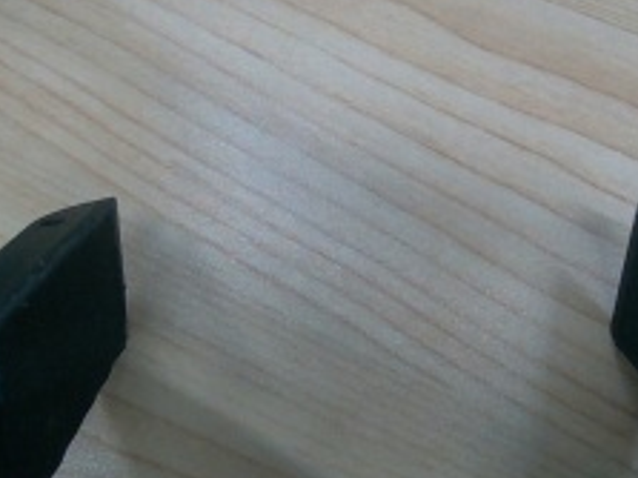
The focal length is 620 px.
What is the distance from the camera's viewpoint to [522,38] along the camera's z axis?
0.423ft

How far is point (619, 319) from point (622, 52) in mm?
60

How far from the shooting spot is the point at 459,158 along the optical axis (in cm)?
11.6

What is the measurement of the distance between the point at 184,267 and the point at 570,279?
0.066 metres

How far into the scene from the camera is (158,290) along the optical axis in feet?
0.345

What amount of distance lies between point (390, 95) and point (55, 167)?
6.6 centimetres

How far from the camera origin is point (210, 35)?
0.423 feet

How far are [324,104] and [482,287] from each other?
46 mm

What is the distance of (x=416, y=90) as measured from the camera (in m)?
0.123

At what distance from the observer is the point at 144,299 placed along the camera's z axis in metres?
0.104

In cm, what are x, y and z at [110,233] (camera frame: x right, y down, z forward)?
(-2.9, -0.1, 8.5)

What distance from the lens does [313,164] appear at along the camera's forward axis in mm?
116

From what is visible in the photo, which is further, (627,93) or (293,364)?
(627,93)

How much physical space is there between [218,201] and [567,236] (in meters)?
0.062

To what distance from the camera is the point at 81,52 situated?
0.127 m

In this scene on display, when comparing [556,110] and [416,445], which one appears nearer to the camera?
[416,445]

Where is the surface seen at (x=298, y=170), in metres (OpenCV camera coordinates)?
(-0.004, -0.013, 0.115)

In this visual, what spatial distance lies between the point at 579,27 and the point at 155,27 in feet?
0.295

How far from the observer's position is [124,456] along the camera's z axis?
9.4 cm

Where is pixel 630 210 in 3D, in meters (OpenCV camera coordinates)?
(0.056, -0.005, 0.112)
